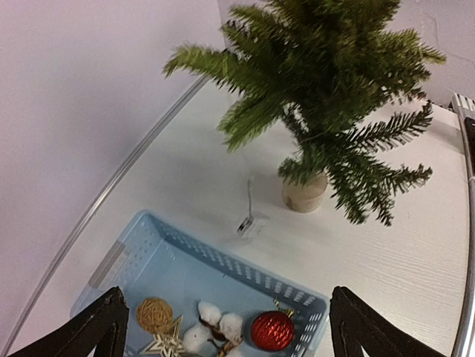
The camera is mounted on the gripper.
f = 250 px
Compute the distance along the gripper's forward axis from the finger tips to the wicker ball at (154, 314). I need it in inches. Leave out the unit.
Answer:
5.1
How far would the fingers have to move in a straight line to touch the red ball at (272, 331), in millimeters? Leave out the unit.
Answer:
230
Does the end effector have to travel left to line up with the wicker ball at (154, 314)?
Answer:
Yes.
